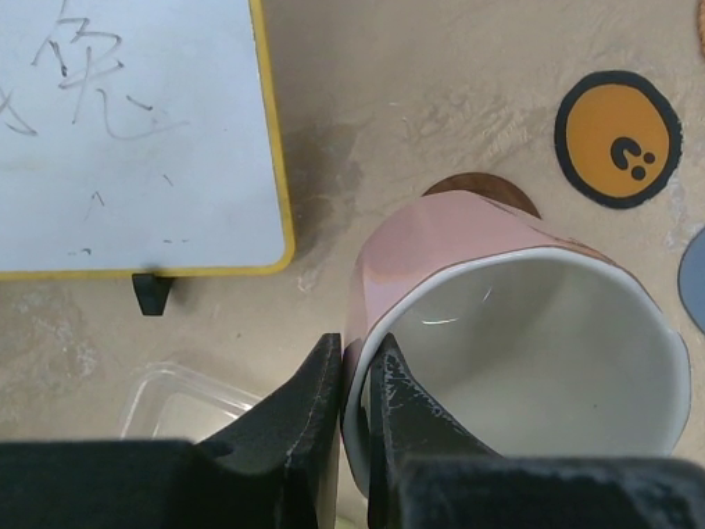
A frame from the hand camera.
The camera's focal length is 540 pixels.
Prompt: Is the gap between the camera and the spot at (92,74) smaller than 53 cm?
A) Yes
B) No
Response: A)

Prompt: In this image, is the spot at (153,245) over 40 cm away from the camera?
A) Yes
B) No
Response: B)

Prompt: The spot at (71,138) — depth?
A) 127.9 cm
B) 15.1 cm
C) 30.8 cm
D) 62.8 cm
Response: C)

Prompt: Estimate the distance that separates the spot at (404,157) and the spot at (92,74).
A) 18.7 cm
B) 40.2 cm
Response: A)

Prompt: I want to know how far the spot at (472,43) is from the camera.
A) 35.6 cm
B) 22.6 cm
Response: A)

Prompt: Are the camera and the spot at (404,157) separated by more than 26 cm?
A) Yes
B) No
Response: A)

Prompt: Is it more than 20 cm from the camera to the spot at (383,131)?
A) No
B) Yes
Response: B)

